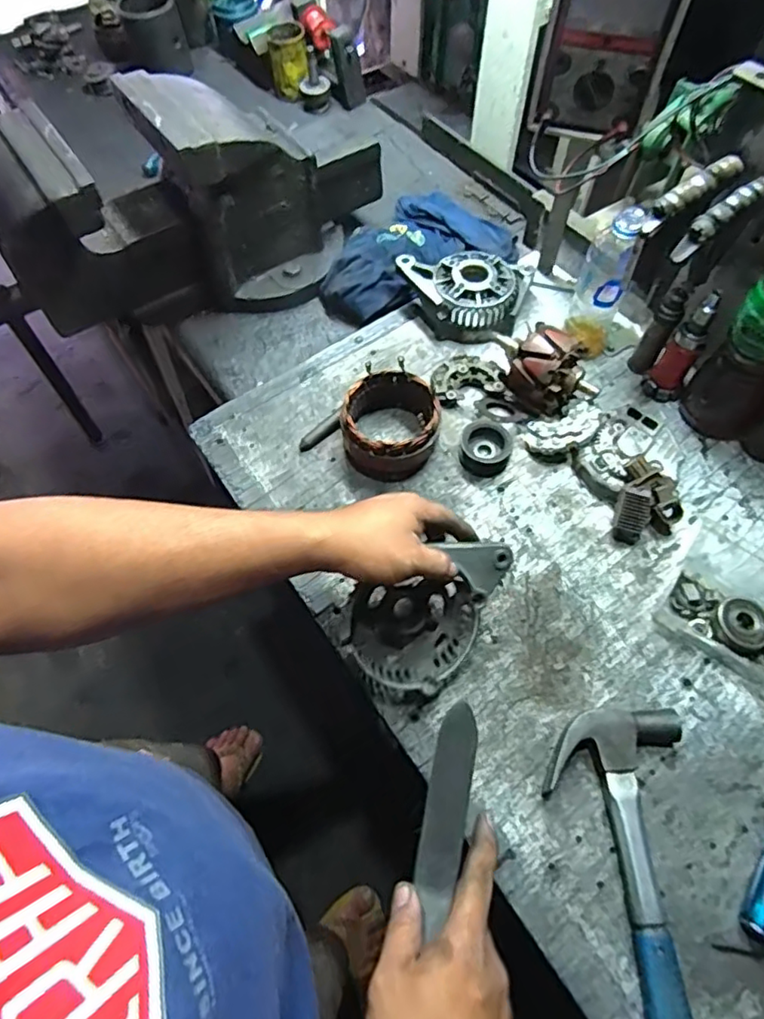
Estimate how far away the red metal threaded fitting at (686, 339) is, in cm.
71.8
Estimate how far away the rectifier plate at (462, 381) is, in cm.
77.7
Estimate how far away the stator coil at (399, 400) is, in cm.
71.0
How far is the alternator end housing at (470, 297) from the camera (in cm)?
83.1
